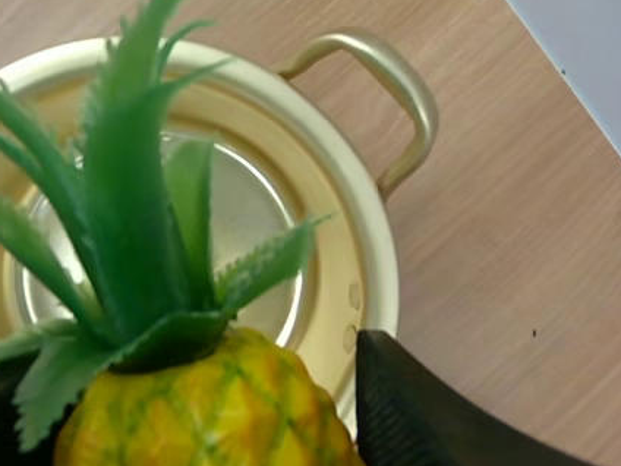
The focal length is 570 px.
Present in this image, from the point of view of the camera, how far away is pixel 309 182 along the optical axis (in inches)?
7.39

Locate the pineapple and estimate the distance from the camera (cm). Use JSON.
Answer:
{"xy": [211, 449], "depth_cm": 8.1}

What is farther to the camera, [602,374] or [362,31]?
[602,374]

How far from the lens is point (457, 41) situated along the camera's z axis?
0.862 feet

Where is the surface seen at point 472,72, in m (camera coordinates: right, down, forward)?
(0.076, -0.075, 0.265)

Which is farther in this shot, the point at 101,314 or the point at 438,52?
the point at 438,52

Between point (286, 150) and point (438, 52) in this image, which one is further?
point (438, 52)

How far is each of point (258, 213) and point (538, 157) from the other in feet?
0.447

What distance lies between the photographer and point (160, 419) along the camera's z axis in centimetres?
8.4

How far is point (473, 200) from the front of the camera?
0.883 ft

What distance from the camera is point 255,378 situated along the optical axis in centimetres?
9.1

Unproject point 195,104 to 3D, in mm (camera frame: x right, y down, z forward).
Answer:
(-38, -42, 184)

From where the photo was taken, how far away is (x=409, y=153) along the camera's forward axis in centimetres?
25.6

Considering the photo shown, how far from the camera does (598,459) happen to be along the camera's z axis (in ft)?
0.946

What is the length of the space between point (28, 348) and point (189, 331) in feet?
0.101

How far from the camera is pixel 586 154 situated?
0.908ft

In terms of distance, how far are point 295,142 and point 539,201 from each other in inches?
5.83

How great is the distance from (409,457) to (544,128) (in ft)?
0.751
